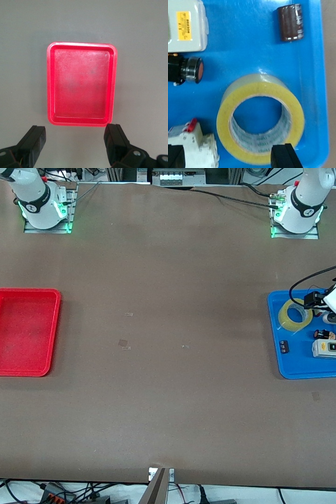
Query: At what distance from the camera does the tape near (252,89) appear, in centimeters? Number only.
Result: 23.7
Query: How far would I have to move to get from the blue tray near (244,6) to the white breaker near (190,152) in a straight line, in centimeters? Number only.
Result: 20.8
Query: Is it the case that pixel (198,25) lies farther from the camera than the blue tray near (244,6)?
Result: Nope.
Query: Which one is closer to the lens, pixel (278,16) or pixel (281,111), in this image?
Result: pixel (278,16)
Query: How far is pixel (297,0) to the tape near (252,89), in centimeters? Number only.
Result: 12.7
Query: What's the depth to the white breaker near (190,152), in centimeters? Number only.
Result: 26.5
